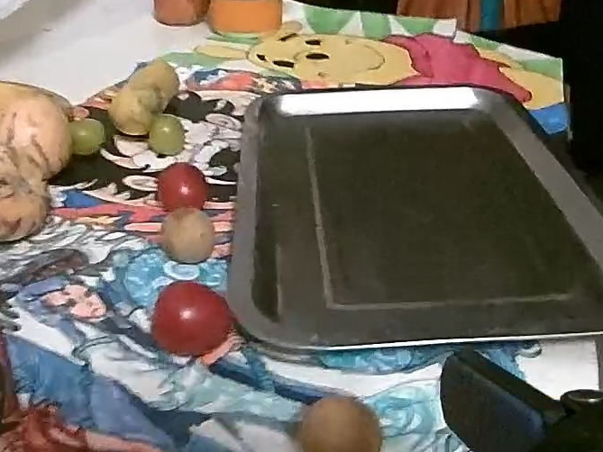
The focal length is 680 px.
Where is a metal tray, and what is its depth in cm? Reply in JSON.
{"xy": [440, 221], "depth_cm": 36.3}
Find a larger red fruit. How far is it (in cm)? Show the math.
Pixel: (189, 316)
Endpoints: (154, 308), (230, 333)
Apparent size = sqrt((230 - 154)**2 + (333 - 308)**2) = 80 px
True size ~ 3.2 cm
Depth = focal length * true size / apparent size = 680 * 3.2 / 80 = 27.2 cm
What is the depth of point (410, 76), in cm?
61.5
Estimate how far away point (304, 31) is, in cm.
73.6
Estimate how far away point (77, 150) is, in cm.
43.9
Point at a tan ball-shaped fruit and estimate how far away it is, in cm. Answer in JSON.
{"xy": [336, 433], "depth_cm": 21.1}
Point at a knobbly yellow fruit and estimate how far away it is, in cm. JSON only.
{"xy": [142, 97], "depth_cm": 43.7}
